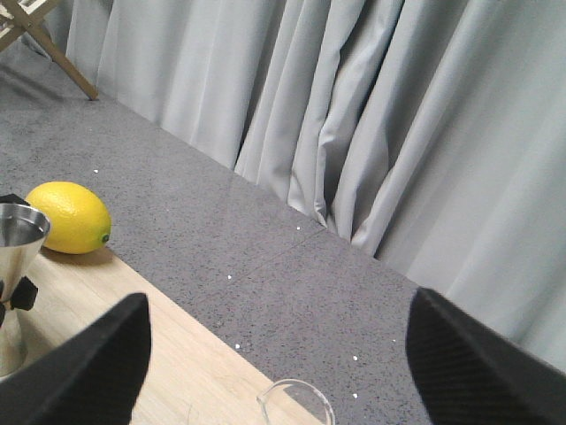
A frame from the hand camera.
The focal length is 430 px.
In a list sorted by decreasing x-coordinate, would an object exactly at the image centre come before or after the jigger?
Before

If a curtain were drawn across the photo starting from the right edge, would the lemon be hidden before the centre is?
No

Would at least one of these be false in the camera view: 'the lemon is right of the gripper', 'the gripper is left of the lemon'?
Yes

